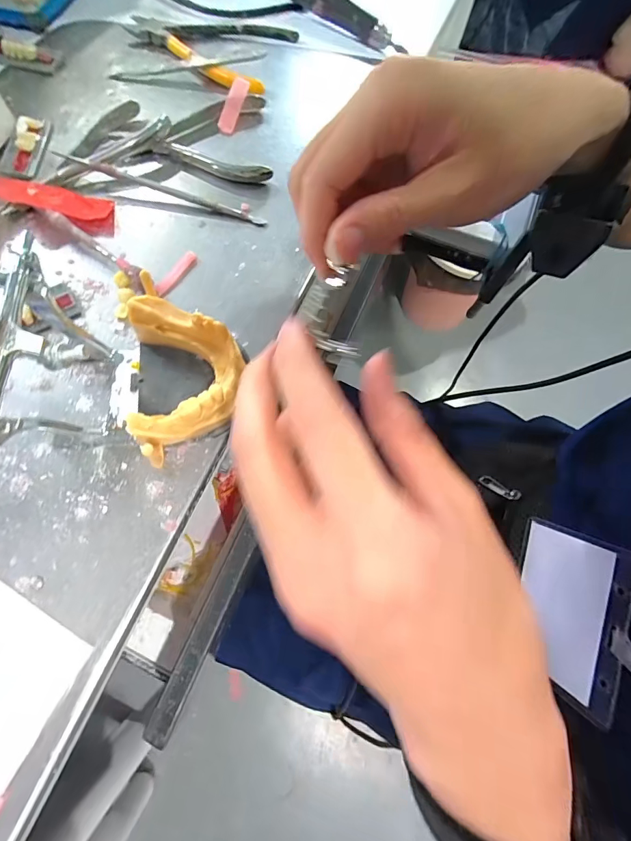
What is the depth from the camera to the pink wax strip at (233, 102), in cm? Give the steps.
Edge pixels: (243, 78), (223, 134)
Physical size across the view: about 4.6 cm
Size in the image = sqrt((243 - 223)^2 + (134 - 78)^2) = 59 px
Focal length: about 400 px
Depth = focal length * physical size / size in the image = 400 * 4.6 / 59 = 31.2 cm
